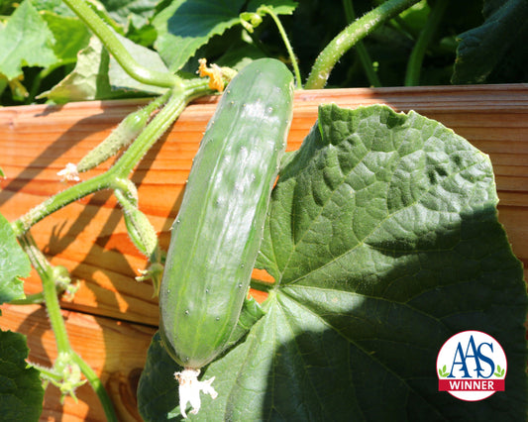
the cucumber at (x=225, y=213) depth: 37 cm
larger camera distance point (x=376, y=165) or point (x=119, y=361): Point (x=119, y=361)
point (x=519, y=224) depth estimate: 39 cm
point (x=350, y=336) z distance from camera: 39 cm
the cucumber at (x=225, y=213) distance from point (x=519, y=224): 14 cm
